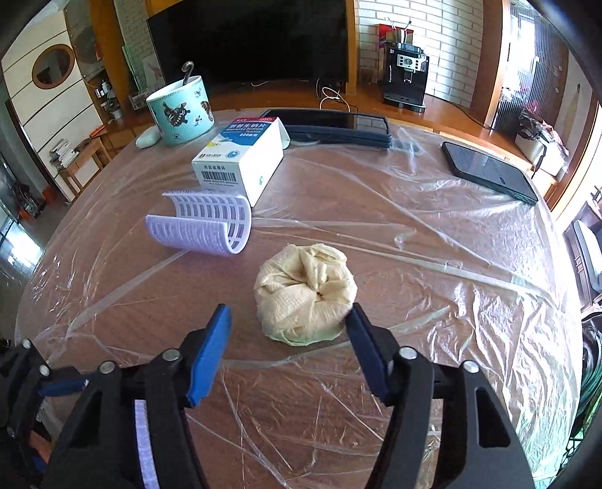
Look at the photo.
[request] To grasp the crumpled cream paper wad, what opening width is needed, in centimeters? Round it. Tell me briefly.
[reply] Looks like 5 cm.
[request] Camera distance of the white mouse, in centimeters? Round it. Tell me briefly.
[reply] About 29 cm from the camera.
[request] How far away does the spoon sit from the point where this was shot, in centimeters? Round it. Tell me briefly.
[reply] Depth: 18 cm.
[request] At what distance from the camera does the white medicine box appear, in centimeters? Round it. Tell me briefly.
[reply] 15 cm from the camera.
[request] Quick check: how far is the crumpled cream paper wad located at (x=305, y=293) from the white medicine box located at (x=241, y=162), in centimeters? Round it. Tell me briefly.
[reply] About 10 cm, straight-line.
